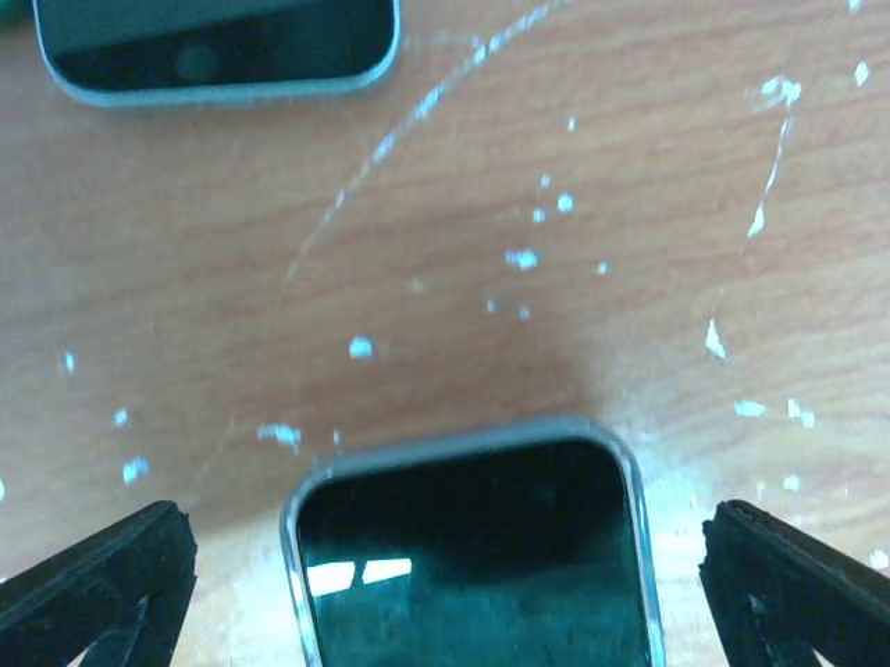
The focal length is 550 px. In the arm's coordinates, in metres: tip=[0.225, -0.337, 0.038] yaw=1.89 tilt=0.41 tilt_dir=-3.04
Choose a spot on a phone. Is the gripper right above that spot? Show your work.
Phone: at (113, 52)
Going straight down, the gripper lands at: (440, 501)
Error right in the picture ≈ -0.065 m
Error up in the picture ≈ 0.091 m
Picture right, in the arm's axes = (cos(yaw), sin(yaw)) = (cos(1.89), sin(1.89)) = (-0.314, 0.949)
Picture up, in the arm's axes = (-sin(yaw), cos(yaw)) = (-0.949, -0.314)
Move = error right * picture right + error up * picture up = -0.065 * (-0.314, 0.949) + 0.091 * (-0.949, -0.314) = (-0.066, -0.090) m
Goal = tip + move = (0.225, -0.337) + (-0.066, -0.090) = (0.159, -0.427) m
Distance to move = sqrt((-0.066)^2 + (-0.090)^2) = 0.112 m
Lined up (within 0.02 m)? 0.112 >= 0.02, so no
